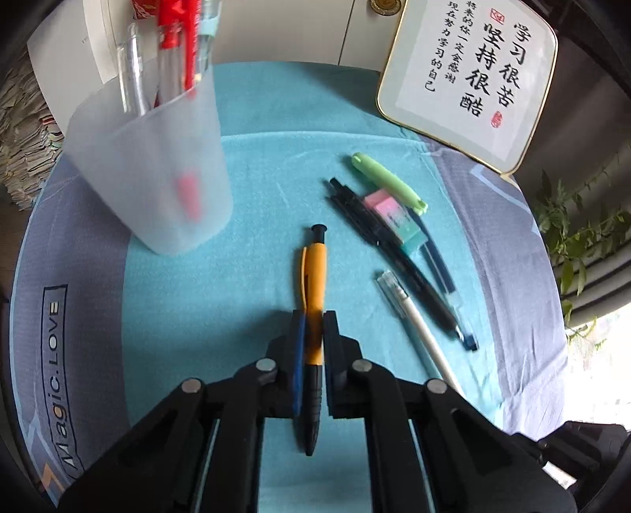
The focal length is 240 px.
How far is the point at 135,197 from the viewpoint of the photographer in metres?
0.079

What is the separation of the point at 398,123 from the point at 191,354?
0.264m

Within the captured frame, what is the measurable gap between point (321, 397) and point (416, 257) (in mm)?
108

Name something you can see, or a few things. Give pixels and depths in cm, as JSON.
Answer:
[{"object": "frosted cup", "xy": [158, 166], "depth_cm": 7.2}, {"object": "orange pen", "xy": [316, 276], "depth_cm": 13.4}]

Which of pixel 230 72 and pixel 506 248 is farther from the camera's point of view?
pixel 230 72

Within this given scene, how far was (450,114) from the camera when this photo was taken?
19.1cm

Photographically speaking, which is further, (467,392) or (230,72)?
(230,72)

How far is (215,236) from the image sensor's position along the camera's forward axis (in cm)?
14.1

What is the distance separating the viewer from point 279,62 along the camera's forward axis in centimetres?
24.8

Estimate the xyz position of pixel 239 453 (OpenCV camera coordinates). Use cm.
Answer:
(-1.9, 4.8, 4.2)

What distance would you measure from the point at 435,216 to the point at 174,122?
181 mm

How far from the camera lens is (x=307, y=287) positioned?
0.439 ft

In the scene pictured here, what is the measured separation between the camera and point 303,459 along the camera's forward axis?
9.7 cm

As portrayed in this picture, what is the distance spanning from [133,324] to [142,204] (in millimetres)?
77

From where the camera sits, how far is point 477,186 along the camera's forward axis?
0.199m

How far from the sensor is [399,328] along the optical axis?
0.444 ft

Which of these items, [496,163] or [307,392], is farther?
[496,163]

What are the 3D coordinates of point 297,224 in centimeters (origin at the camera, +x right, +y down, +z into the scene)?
(-1.3, -2.1, 15.2)
